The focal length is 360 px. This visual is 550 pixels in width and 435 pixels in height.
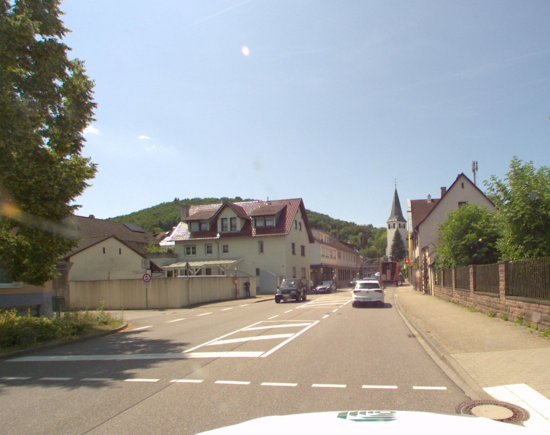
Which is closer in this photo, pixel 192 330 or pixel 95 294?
pixel 192 330

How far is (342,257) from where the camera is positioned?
69.0m

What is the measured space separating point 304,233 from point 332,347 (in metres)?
41.4

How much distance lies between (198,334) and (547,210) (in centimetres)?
1053

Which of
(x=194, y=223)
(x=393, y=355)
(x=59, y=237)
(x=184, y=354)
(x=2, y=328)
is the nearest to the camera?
(x=393, y=355)

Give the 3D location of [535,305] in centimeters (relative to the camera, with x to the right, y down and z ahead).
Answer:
(635, 205, 748)

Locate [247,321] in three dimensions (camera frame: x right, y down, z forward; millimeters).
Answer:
(-988, 3914, 13948)

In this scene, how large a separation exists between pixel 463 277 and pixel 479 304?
3396mm

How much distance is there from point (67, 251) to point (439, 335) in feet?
40.6

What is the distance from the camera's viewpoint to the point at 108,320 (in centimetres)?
1459

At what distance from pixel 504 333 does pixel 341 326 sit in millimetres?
5008

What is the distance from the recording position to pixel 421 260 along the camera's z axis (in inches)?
1335

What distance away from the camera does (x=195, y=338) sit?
10049mm

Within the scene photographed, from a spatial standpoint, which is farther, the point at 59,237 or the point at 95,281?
the point at 95,281

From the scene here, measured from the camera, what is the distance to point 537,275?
7.72m

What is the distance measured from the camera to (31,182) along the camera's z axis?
10.8 meters

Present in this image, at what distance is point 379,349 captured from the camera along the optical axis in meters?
7.16

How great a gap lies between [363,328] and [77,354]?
7058 millimetres

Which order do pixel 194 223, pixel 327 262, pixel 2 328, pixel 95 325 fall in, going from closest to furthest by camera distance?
pixel 2 328 < pixel 95 325 < pixel 194 223 < pixel 327 262

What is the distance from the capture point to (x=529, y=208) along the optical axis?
9093 mm

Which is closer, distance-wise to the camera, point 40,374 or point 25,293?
point 40,374

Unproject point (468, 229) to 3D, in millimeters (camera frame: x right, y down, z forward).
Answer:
(9966, 501, 17145)

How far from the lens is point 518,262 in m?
8.93
